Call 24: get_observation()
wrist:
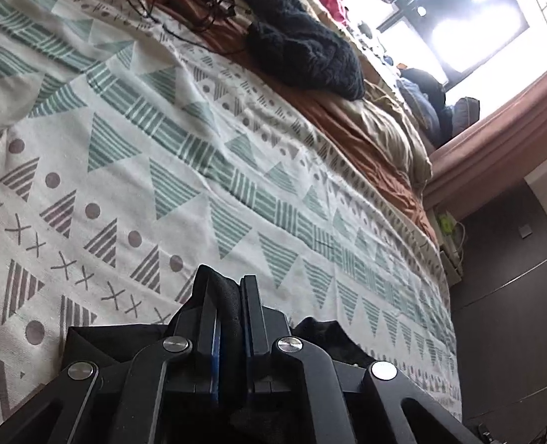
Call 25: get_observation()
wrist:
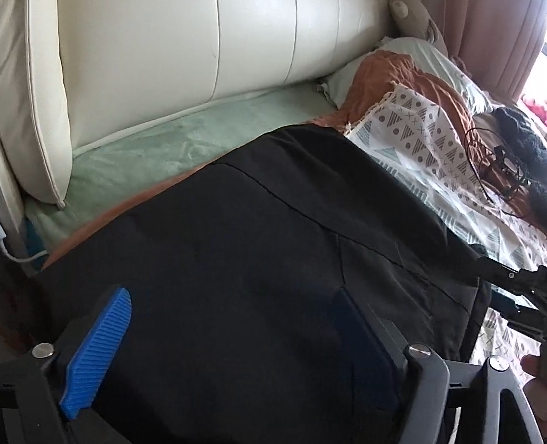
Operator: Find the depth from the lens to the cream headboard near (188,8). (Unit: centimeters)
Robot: 32.8 centimetres
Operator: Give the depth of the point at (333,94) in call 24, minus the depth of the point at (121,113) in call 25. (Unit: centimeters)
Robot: 45.7 centimetres
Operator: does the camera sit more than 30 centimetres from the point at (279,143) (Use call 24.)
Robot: yep
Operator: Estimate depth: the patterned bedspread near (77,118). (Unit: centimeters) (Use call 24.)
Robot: 25.0 centimetres
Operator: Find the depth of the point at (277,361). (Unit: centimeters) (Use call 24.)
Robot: 7.4 centimetres
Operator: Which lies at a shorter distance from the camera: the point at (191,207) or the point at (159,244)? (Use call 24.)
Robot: the point at (159,244)
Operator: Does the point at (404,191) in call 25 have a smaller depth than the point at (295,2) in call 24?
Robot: yep
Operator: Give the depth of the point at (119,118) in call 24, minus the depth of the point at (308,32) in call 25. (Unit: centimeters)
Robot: -28.0 centimetres
